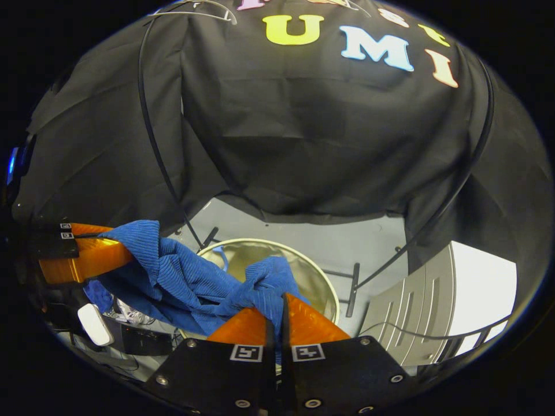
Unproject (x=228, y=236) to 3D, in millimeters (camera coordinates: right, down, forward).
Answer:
(-290, 186, 1054)

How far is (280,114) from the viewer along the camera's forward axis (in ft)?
2.457

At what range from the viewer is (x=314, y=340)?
0.237 feet

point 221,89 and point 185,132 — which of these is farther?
point 185,132

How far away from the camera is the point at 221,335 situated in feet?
0.252

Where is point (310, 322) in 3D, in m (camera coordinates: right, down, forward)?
(0.020, 0.079, 0.092)

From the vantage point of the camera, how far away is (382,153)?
76.5 cm

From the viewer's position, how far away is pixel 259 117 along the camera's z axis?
2.563ft

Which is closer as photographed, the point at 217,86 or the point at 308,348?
the point at 308,348

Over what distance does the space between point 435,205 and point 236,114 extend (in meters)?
1.217

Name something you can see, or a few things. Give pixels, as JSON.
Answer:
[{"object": "hamper", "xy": [311, 271]}, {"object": "blue cloth", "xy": [184, 277]}]

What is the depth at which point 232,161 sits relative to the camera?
0.947 metres

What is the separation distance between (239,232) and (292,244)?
1.053 feet

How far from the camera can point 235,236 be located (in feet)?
3.445

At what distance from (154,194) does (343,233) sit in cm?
114.6

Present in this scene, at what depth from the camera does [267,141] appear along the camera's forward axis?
0.850 m

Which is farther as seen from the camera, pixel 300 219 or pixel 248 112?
pixel 300 219

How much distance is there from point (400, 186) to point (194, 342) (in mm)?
1148
